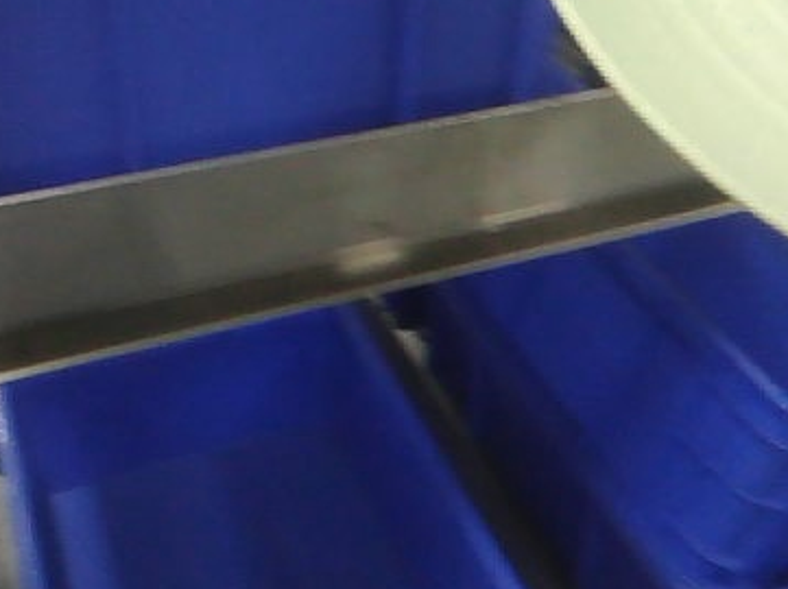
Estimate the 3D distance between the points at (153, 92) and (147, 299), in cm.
12.6
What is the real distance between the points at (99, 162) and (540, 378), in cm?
52.1
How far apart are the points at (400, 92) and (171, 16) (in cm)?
13.0
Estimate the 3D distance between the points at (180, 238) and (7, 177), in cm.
8.6
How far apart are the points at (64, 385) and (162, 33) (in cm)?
56.6
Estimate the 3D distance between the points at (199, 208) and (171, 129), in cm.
4.1
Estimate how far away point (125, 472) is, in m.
1.011
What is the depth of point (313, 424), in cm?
107.1
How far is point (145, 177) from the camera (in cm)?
49.4
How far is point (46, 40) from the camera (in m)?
0.455
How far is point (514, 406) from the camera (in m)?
0.913
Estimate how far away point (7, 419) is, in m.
0.942
